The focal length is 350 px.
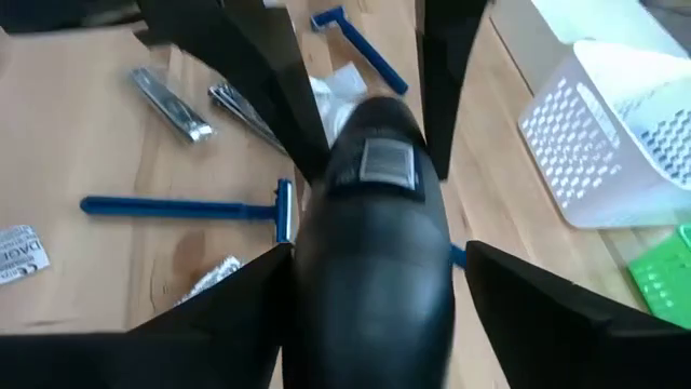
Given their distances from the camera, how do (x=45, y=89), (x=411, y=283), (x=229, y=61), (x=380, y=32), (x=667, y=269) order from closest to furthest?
(x=411, y=283)
(x=229, y=61)
(x=45, y=89)
(x=667, y=269)
(x=380, y=32)

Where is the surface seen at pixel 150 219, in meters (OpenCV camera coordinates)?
(-0.117, 0.014, 0.201)

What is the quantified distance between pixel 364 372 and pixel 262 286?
2.8cm

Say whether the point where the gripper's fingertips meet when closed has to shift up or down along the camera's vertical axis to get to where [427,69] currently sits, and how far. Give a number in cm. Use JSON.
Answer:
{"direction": "up", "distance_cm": 5.6}

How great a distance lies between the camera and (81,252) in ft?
0.598

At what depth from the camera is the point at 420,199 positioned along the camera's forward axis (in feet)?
0.309

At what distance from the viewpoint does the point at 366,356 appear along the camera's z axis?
7.0cm

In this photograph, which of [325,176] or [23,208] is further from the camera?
[23,208]

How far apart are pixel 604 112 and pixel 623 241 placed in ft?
0.424

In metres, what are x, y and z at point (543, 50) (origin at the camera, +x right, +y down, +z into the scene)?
(0.205, -0.155, 0.373)

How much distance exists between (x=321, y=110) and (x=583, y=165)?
0.215m

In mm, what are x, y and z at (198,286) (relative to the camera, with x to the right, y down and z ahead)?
(-82, 49, 184)

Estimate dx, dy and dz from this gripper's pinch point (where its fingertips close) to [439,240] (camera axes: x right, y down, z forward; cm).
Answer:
(1.2, -0.7, -2.0)

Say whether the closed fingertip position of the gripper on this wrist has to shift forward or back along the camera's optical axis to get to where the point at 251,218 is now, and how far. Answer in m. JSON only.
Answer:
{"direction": "forward", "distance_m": 0.109}

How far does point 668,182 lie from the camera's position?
8.94 inches

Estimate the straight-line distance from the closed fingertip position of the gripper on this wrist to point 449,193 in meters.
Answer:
0.185

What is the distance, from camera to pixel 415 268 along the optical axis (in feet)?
0.259

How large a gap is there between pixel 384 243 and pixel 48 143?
0.758ft

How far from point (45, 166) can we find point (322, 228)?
0.668 ft

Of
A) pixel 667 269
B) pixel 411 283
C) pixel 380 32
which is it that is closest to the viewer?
pixel 411 283

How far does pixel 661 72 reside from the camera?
0.346m

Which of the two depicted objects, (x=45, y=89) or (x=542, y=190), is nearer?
(x=45, y=89)

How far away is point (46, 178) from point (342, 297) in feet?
0.695

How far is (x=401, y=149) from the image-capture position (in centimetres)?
10.9

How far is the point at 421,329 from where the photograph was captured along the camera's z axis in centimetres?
7.4

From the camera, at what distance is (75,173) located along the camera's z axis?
202mm
